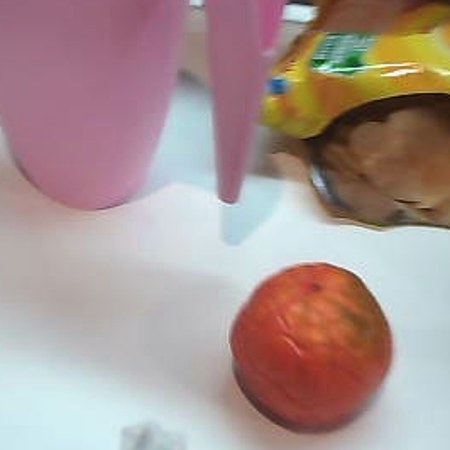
**Question:** the orange fruit @ (x=312, y=347) broader than 2 in
Reply YES or NO.
**Answer:** YES

**Question:** Work out how far the orange fruit @ (x=312, y=347) is from the camera's viewpoint. (Unit: inches)
**Answer:** Along the camera's viewing axis, the orange fruit @ (x=312, y=347) is 12.9 in out.

